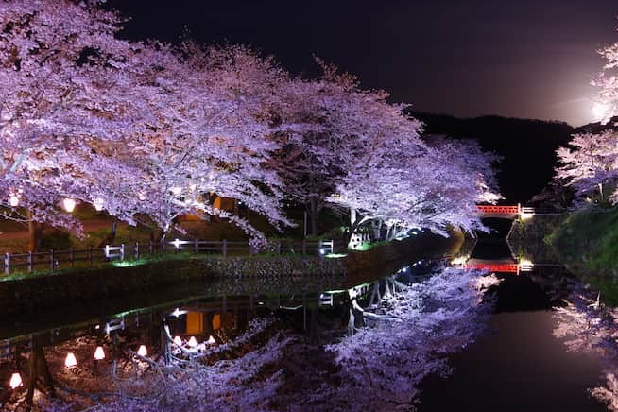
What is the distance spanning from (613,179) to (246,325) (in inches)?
1338

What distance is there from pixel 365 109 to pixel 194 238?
11.1 metres

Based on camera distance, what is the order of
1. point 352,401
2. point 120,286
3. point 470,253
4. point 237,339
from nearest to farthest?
point 352,401
point 237,339
point 120,286
point 470,253

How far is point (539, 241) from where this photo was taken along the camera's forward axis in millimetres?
63986

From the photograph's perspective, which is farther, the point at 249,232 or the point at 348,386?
the point at 249,232

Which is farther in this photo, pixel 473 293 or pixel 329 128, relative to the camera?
pixel 329 128

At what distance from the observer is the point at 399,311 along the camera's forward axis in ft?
75.5

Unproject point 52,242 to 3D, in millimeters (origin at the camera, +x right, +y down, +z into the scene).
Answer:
(-10597, 1558, 30833)

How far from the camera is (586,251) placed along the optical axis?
44.2 metres

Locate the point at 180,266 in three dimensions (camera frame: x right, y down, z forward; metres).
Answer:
(-5.34, 2.59, 30.62)

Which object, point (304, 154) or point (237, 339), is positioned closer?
point (237, 339)

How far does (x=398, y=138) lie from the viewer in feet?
124

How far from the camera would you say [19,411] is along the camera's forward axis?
11.1 m

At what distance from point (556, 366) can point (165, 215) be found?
19464 millimetres

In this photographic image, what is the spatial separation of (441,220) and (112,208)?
2421 cm

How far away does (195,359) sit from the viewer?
15.0m

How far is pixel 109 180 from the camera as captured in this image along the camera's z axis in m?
23.8

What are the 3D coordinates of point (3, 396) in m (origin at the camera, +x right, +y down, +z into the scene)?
(-4.99, 3.14, 12.07)

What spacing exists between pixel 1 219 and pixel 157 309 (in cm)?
1510

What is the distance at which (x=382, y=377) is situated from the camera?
44.0 ft

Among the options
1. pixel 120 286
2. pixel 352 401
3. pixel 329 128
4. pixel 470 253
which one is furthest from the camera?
pixel 470 253

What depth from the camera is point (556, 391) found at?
12282 mm

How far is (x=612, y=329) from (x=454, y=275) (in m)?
19.2
